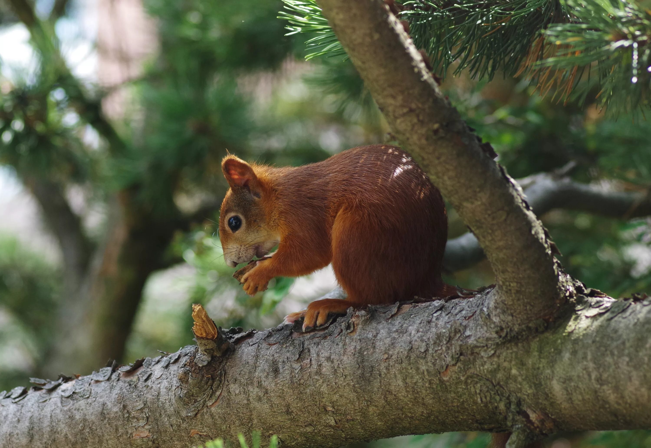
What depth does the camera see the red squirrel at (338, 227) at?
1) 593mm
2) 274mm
1
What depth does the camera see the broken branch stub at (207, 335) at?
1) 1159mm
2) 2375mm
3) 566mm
3
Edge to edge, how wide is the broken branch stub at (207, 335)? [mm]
17mm
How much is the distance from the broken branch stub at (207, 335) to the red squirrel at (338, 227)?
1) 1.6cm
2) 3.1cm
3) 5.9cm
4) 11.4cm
4
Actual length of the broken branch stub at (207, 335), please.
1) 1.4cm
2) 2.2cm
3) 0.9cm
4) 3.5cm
4
